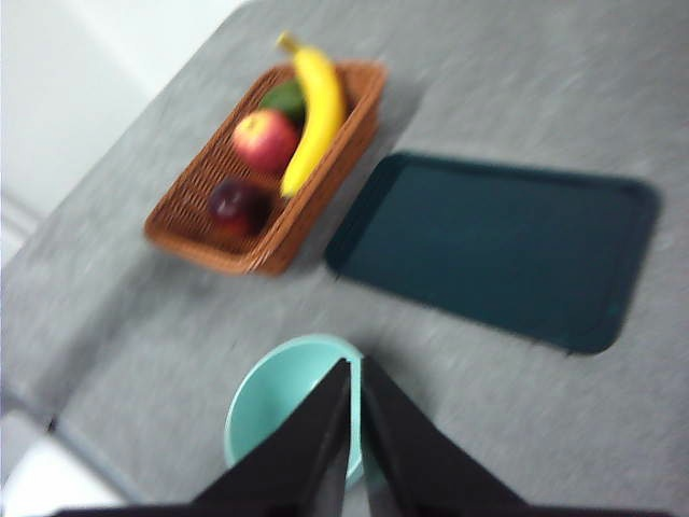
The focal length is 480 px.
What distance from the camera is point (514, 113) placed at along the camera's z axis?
506mm

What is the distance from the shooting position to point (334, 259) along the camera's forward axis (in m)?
0.487

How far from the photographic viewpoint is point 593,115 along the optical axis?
464 millimetres

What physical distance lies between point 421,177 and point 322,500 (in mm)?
448

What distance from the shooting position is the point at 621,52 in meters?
0.496

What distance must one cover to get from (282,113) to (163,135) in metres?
0.302

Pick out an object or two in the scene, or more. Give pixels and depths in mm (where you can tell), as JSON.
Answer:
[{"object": "teal bowl", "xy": [285, 403]}, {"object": "dark tray", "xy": [502, 247], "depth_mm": 420}]

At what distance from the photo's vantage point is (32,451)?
0.502 meters

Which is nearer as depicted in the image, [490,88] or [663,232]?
[663,232]

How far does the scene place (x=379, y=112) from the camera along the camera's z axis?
0.597m

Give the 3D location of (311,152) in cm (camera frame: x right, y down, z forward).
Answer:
(-4.4, -11.2, 51.9)

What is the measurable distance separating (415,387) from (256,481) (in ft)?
1.072

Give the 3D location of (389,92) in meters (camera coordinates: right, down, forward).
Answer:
(0.045, -0.208, 0.612)

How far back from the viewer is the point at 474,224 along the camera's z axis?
0.444 metres

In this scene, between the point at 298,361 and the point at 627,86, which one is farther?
the point at 627,86

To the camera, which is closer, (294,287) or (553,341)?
(553,341)

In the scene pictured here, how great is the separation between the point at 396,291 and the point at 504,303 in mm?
94

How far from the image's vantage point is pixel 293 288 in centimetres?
49.3
